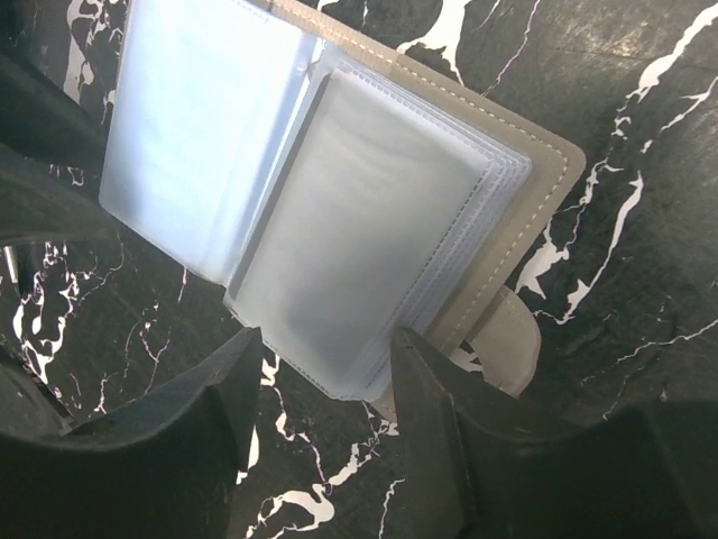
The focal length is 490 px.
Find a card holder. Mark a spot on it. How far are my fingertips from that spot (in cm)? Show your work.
Where the fingertips would meet: pixel (325, 337), depth ≈ 14.9 cm
Card holder: pixel (332, 190), depth ≈ 14.3 cm
Ahead = object depth - fingertip depth = 14.3 - 14.9 = -0.6 cm
Right of the fingertips ≈ 0.2 cm
Down from the fingertips ≈ -4.4 cm
Straight-line distance = √(ahead² + right² + down²) = √((-0.6)² + 0.2² + (-4.4)²) = 4.4 cm
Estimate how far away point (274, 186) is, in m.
0.154
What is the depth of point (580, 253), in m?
0.129
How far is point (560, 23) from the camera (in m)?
0.118
